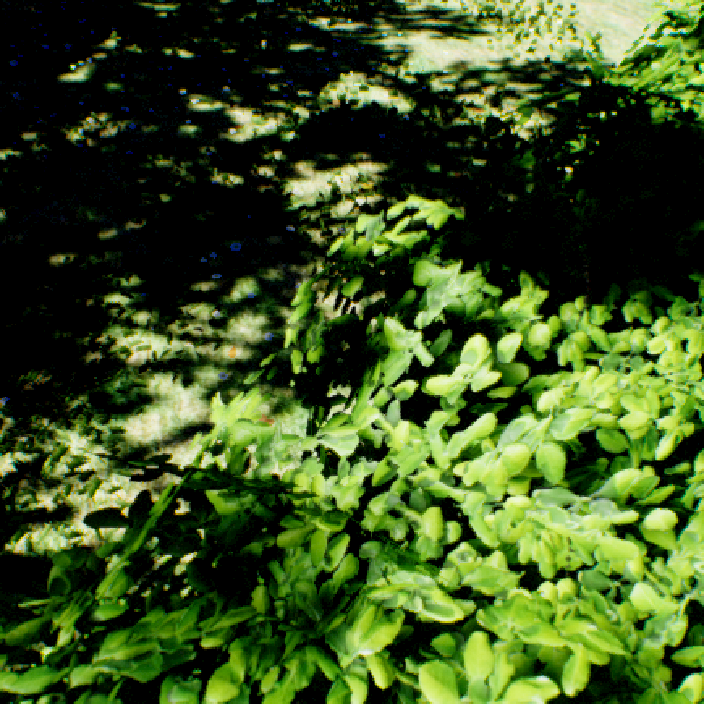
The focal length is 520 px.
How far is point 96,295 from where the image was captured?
4.33 m

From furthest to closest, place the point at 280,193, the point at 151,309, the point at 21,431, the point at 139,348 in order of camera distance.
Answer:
the point at 280,193, the point at 151,309, the point at 139,348, the point at 21,431

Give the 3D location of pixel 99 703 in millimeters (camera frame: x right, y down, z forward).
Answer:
(-350, 488, 675)

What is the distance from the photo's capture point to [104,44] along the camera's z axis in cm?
715

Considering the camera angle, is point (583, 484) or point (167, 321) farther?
point (167, 321)

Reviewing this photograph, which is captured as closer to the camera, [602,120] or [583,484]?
[583,484]

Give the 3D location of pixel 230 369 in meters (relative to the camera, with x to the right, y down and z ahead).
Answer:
(-0.94, 0.15, 4.02)

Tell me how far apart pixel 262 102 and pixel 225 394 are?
13.7 feet

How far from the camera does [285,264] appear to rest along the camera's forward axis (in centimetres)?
481

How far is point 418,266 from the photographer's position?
111 centimetres

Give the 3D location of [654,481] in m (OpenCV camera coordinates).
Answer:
(0.66, 0.29, 1.11)

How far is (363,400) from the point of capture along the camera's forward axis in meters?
1.13

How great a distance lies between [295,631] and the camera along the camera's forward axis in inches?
34.3

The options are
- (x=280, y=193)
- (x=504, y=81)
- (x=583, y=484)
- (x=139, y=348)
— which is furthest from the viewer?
(x=504, y=81)

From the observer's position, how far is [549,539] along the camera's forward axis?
96 centimetres

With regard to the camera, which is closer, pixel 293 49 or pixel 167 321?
pixel 167 321

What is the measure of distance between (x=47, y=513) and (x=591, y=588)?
335 cm

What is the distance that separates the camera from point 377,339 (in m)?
1.20

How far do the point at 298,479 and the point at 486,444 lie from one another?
1.34ft

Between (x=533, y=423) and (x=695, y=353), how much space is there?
831mm

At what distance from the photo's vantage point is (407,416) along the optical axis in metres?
1.30

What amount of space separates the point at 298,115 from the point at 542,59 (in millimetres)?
3967

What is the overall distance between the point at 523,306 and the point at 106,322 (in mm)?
3763
